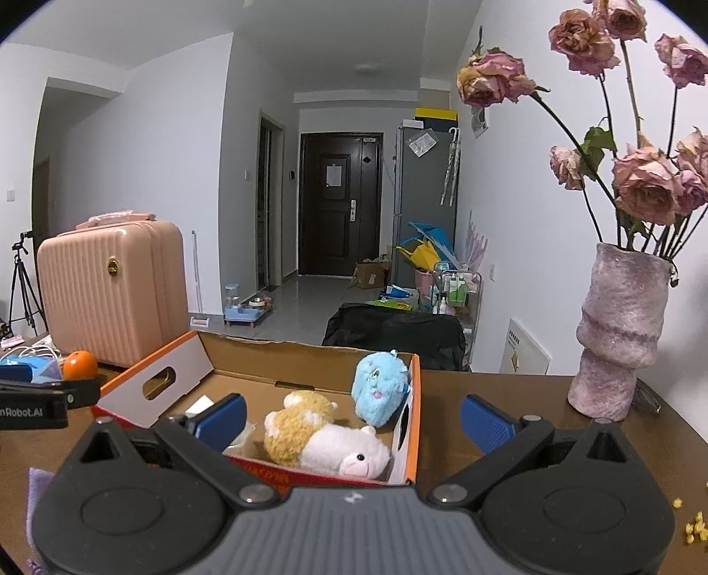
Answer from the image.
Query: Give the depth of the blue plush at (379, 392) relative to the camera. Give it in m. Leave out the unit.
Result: 0.355
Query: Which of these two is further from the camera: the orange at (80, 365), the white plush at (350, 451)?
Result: orange
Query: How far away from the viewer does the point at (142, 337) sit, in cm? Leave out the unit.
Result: 42.4
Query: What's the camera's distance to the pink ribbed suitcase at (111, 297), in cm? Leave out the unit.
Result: 39.8
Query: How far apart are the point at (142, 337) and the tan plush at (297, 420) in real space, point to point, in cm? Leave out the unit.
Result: 30.8
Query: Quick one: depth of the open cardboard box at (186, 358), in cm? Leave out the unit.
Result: 42.4
